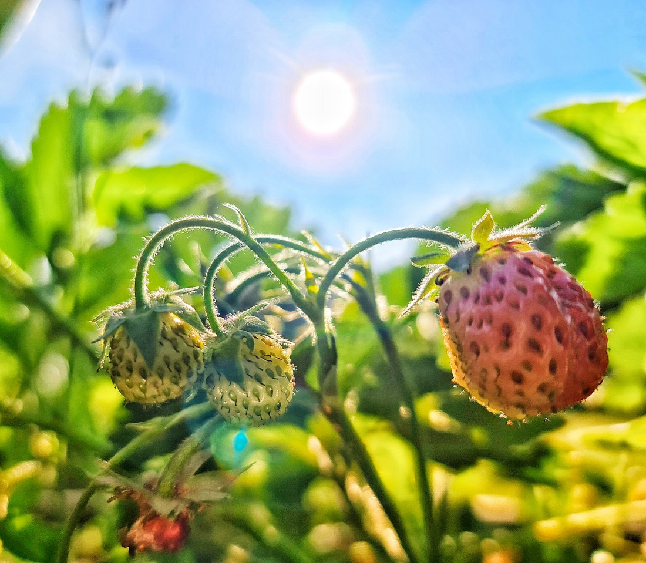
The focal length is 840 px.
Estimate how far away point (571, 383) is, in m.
0.12
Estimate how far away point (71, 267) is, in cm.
19.1
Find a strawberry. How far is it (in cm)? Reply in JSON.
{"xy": [518, 324], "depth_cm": 12.1}
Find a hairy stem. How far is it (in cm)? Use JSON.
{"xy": [219, 228], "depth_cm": 12.7}
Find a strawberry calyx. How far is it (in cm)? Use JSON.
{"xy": [147, 321], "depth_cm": 13.2}
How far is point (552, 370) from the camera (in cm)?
11.9
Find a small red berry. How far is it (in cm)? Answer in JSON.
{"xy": [157, 533], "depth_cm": 12.7}
